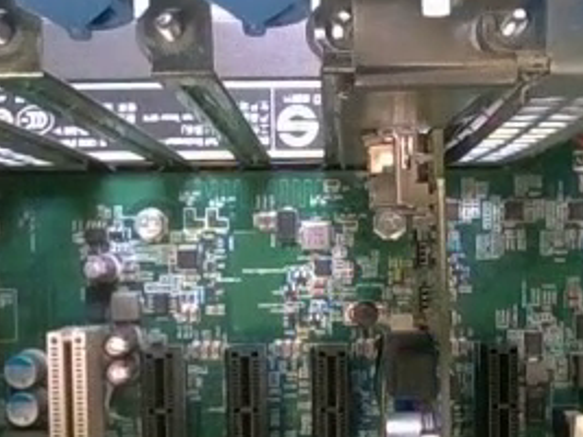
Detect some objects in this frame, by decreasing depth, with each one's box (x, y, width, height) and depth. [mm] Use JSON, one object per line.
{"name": "blue silver capacitor", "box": [4, 389, 44, 39], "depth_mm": 206}
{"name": "blue silver capacitor", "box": [2, 350, 46, 41], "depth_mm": 206}

